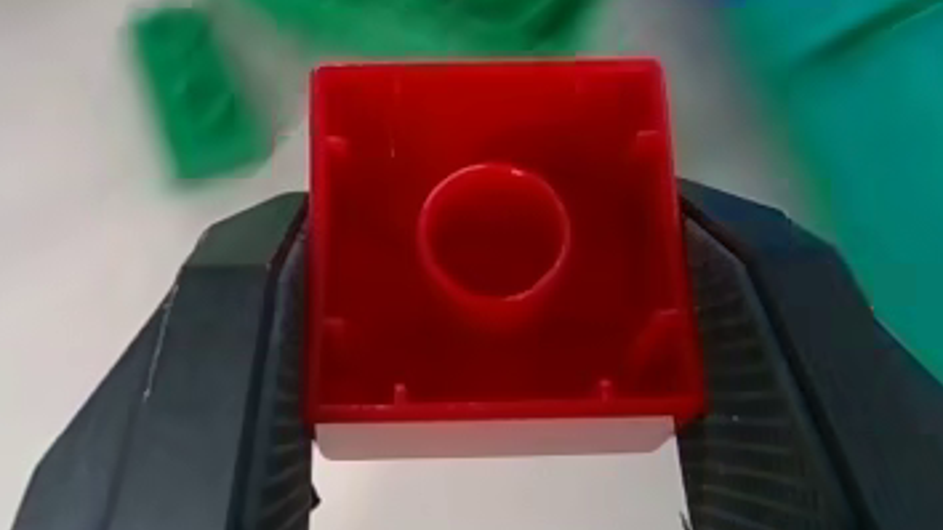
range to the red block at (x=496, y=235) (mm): 88
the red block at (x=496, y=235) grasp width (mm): 30
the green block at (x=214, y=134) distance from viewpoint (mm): 188
